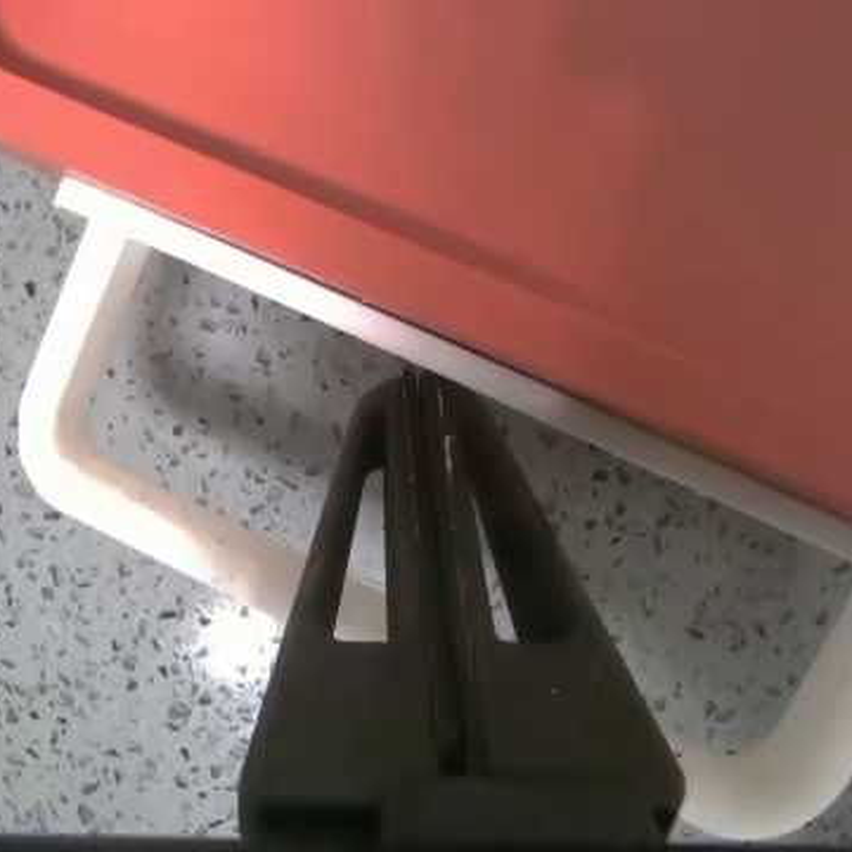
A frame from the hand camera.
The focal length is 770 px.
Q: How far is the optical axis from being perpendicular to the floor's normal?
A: About 86 deg
